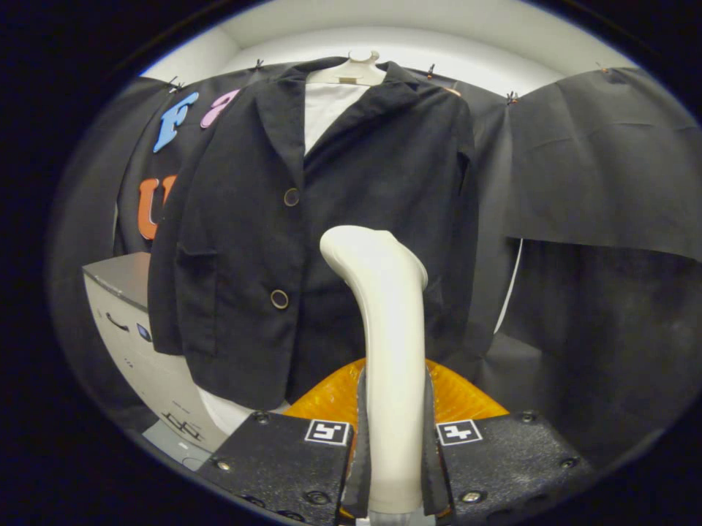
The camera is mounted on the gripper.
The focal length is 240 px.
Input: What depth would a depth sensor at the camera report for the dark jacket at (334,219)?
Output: About 0.26 meters.
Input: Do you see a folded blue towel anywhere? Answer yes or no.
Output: No.
